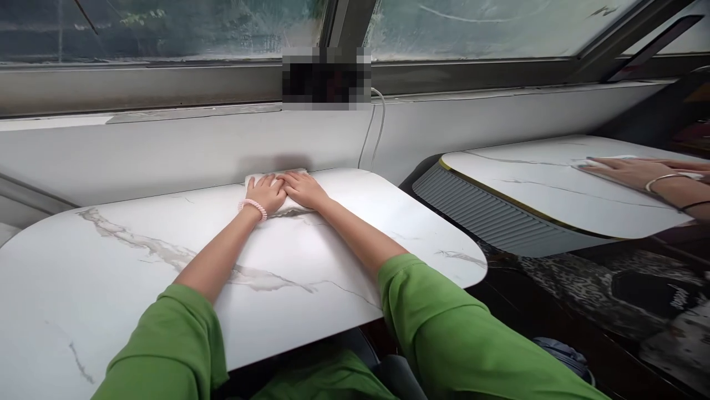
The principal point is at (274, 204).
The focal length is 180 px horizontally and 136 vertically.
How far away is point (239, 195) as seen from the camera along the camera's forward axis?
0.434 m

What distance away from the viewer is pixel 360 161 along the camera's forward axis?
21.19 inches

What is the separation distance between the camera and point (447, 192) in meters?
0.547

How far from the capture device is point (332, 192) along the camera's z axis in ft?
1.459

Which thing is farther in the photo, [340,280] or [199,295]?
[340,280]

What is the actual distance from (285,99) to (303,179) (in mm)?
231

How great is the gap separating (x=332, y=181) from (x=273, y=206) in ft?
0.720

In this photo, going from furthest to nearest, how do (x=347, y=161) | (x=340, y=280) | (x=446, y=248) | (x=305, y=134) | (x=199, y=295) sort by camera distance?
(x=347, y=161)
(x=305, y=134)
(x=446, y=248)
(x=340, y=280)
(x=199, y=295)

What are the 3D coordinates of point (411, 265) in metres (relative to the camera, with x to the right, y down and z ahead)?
(0.158, 0.094, 0.205)

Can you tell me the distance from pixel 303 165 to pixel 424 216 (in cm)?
31.6

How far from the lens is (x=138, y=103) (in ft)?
1.179

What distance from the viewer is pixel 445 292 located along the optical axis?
17.5 cm

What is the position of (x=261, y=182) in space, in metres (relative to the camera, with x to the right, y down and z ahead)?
(-0.029, -0.066, 0.405)

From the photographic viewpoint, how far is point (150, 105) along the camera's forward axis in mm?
366

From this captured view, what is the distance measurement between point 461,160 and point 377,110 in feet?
1.396

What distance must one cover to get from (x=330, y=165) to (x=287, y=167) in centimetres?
14.0

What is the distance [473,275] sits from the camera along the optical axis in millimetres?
285

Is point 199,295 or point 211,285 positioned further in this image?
point 211,285

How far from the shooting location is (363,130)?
43.8 cm

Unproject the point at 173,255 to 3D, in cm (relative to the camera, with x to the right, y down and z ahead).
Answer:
(-17.1, 11.5, 30.3)

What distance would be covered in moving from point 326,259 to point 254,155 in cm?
32.2

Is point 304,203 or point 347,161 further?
point 347,161

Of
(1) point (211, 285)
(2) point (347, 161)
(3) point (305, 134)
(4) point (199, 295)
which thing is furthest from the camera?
(2) point (347, 161)
